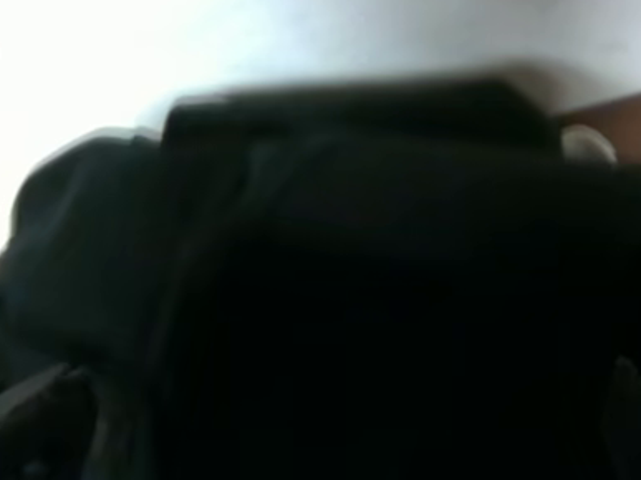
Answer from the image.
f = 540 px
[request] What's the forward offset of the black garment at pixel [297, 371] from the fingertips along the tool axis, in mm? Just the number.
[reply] 34
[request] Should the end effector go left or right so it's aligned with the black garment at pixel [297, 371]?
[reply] left
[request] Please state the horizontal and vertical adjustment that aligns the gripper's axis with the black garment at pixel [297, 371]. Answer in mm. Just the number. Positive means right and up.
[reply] (-13, -29)
